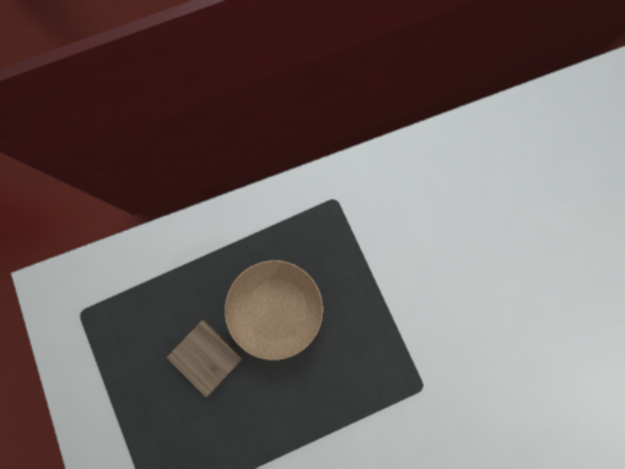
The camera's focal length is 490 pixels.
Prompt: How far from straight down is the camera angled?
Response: approx. 8 deg

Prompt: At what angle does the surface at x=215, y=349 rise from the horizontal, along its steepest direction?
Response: approx. 0 deg

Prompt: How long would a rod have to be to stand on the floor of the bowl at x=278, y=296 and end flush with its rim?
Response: approx. 2 in

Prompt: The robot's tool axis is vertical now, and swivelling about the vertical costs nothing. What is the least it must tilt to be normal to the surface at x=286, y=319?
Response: approx. 0 deg

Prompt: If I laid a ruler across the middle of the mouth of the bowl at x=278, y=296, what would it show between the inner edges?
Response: approx. 6 in

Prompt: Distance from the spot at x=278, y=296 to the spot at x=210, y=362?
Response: approx. 6 in

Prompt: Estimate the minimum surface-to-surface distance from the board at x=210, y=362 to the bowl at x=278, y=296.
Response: approx. 1 in

